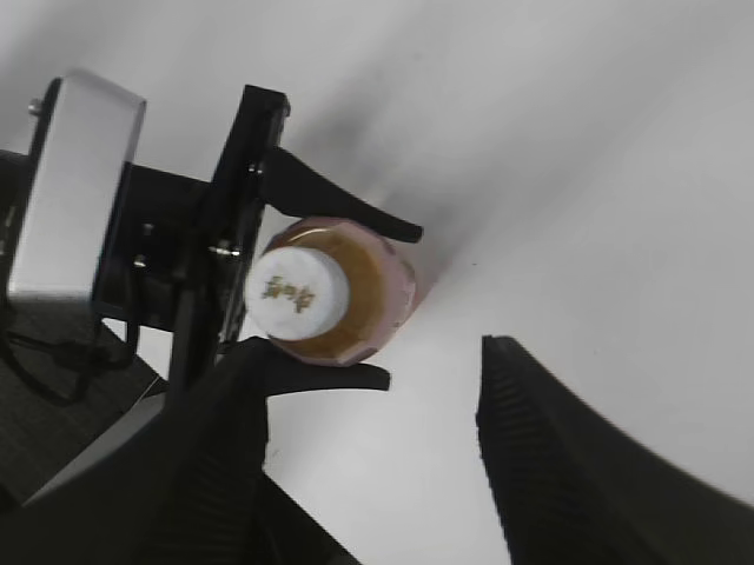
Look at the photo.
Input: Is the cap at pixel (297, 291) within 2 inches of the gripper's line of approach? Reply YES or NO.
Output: YES
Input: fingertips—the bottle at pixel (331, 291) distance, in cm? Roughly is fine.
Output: I'd put it at 6 centimeters.
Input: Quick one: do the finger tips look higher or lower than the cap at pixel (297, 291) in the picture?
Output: In the picture, the finger tips appear lower than the cap at pixel (297, 291).
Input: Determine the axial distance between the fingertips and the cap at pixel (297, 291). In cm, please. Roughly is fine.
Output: Estimated 5 centimeters.
